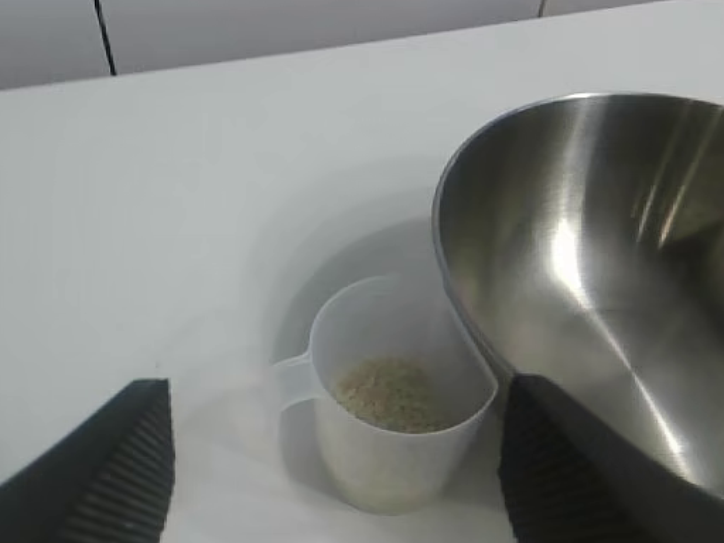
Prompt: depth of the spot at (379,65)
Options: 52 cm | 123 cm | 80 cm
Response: 52 cm

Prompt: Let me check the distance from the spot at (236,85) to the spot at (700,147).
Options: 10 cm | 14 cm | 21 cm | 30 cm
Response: 30 cm

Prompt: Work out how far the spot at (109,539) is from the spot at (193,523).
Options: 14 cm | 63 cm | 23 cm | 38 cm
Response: 23 cm

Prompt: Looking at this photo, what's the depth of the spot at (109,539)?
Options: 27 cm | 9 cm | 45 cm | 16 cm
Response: 9 cm

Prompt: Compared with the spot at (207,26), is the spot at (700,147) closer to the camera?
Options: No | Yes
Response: Yes

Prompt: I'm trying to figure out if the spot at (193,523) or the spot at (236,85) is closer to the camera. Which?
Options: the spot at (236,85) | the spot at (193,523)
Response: the spot at (193,523)

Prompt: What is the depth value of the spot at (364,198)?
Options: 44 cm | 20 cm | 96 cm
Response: 44 cm

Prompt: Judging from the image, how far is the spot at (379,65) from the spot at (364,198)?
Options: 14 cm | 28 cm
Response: 14 cm

